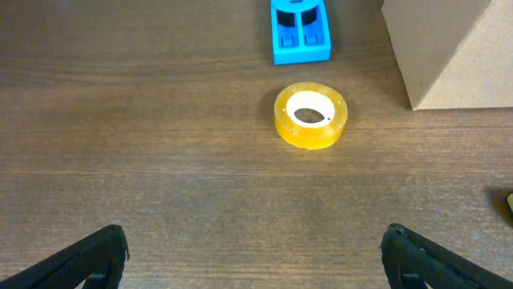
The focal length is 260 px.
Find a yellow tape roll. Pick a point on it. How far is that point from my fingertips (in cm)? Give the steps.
Where the fingertips would meet: pixel (255, 237), depth ≈ 9.5 cm
Yellow tape roll: pixel (310, 95), depth ≈ 21.2 cm
Ahead = object depth - fingertip depth = 21.2 - 9.5 = 11.7 cm
Right of the fingertips ≈ 4.4 cm
Down from the fingertips ≈ -7.4 cm
Total distance = √(ahead² + right² + down²) = √(11.7² + 4.4² + (-7.4)²) = 14.5 cm
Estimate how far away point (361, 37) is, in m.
0.26
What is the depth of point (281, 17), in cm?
25.7
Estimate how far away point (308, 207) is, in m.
0.19
